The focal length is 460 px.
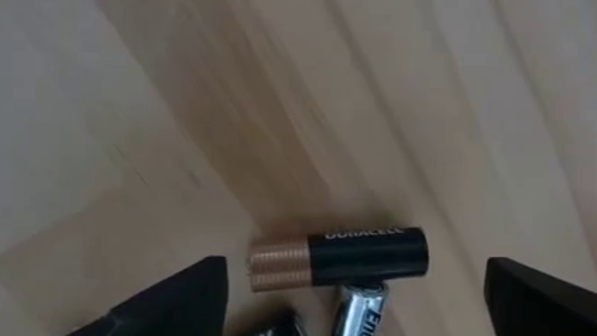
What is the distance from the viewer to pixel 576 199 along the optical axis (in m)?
0.134

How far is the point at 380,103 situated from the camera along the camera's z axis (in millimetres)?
123

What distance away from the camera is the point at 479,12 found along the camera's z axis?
12.0 centimetres

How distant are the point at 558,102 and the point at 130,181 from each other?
0.119 m

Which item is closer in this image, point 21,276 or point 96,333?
point 96,333

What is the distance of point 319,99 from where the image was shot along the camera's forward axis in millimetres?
122

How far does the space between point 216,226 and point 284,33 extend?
0.054 meters

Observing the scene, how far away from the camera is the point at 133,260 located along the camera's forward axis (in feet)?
0.419

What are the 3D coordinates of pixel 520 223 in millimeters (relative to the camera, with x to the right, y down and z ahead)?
(66, 17, 135)

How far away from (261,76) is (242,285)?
0.059 m

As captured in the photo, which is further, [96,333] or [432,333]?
[432,333]

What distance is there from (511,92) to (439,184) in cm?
3.2

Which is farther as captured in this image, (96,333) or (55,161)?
(55,161)

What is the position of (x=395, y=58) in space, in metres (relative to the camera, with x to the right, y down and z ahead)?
(0.025, -0.028, 0.121)

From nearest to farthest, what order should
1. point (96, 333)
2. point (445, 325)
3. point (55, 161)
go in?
point (96, 333) → point (55, 161) → point (445, 325)

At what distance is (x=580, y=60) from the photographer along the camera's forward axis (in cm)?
12.5

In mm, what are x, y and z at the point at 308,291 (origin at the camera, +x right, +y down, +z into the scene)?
(3, 37, 134)

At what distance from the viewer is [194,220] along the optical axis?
0.415 ft

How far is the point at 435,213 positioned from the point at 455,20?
0.173 ft

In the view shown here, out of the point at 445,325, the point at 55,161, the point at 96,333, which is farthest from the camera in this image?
the point at 445,325

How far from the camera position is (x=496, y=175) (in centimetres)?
13.1

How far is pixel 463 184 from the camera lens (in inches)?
5.13

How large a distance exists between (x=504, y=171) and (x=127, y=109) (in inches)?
4.12
